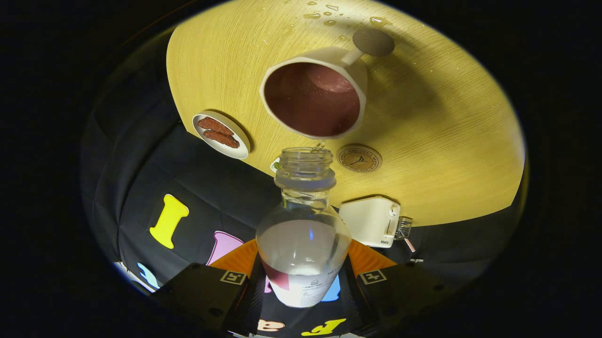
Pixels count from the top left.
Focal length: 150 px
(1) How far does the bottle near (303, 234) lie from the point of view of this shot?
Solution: 8.1 centimeters.
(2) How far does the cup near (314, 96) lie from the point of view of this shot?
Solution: 15.9 centimeters.
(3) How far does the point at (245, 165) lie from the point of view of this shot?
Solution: 66.5 centimeters.
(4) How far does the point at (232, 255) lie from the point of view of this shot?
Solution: 9.5 centimeters.
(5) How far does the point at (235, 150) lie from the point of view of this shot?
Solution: 44.1 centimeters.
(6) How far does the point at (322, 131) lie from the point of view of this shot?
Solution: 13.1 centimeters.
